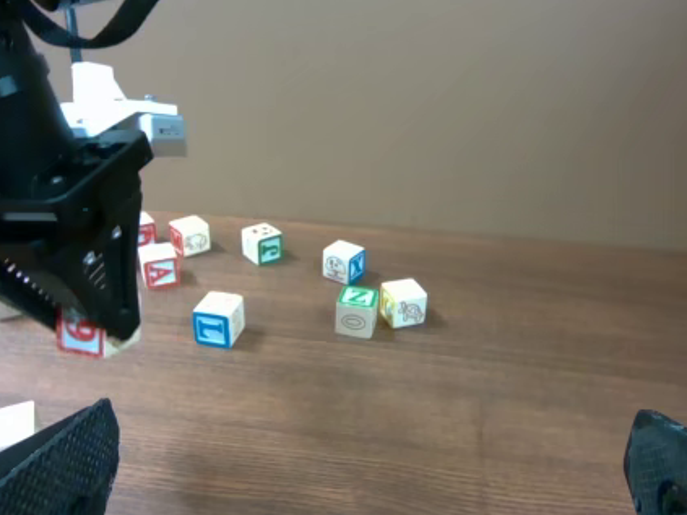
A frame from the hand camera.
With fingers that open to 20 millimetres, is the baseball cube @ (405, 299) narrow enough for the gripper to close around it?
No.

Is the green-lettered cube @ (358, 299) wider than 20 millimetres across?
Yes.

